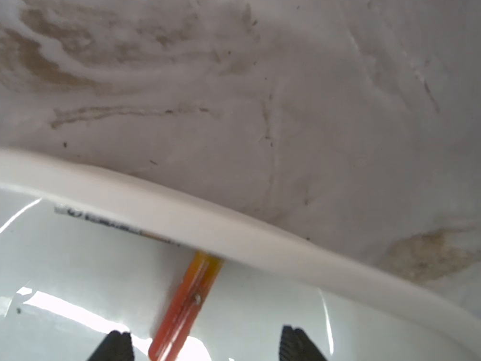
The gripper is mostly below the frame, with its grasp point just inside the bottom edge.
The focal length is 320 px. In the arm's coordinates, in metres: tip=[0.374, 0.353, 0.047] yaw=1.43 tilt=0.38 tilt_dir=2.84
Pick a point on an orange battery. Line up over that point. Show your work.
Orange battery: pixel (206, 265)
Going straight down, the gripper lands at: (205, 306)
Error right in the picture ≈ 0.001 m
Error up in the picture ≈ 0.015 m
Picture right, in the arm's axes = (cos(yaw), sin(yaw)) = (cos(1.43), sin(1.43)) = (0.140, 0.990)
Picture up, in the arm's axes = (-sin(yaw), cos(yaw)) = (-0.990, 0.140)
Move = error right * picture right + error up * picture up = 0.001 * (0.140, 0.990) + 0.015 * (-0.990, 0.140) = (-0.015, 0.003) m
New position = tip + move = (0.374, 0.353) + (-0.015, 0.003) = (0.359, 0.356) m
Distance to move = sqrt((-0.015)^2 + 0.003^2) = 0.015 m
Already lined up (within 0.02 m)? 0.015 < 0.02, so yes
